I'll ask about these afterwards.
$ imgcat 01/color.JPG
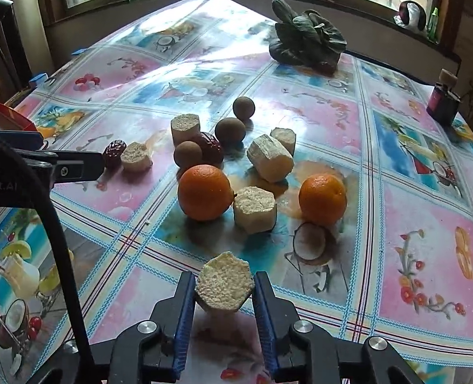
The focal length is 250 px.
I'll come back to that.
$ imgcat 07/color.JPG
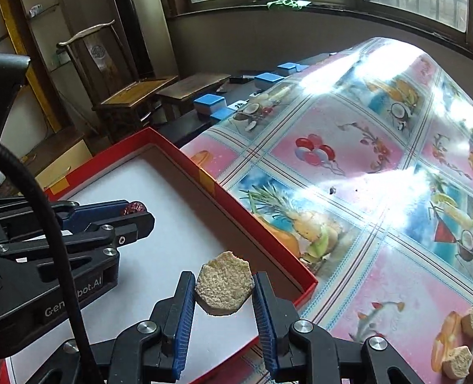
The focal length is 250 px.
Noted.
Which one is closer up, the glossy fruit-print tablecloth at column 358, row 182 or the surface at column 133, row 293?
surface at column 133, row 293

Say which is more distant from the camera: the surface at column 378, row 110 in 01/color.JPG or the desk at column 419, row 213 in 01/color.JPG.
surface at column 378, row 110 in 01/color.JPG

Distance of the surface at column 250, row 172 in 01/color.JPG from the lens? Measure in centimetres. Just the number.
19.5

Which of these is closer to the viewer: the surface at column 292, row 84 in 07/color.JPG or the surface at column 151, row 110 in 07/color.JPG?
surface at column 292, row 84 in 07/color.JPG

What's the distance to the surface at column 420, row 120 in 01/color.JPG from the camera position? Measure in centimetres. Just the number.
30.1

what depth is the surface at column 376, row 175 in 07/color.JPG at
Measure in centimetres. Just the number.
24.5

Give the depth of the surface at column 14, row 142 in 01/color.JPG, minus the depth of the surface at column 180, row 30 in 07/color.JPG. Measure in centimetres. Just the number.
-143.5

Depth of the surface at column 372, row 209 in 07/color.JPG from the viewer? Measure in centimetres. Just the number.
21.3

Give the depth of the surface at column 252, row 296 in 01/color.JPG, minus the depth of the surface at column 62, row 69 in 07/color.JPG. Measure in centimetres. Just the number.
-119.6

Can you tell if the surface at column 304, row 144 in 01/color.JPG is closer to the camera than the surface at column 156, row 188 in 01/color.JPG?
no

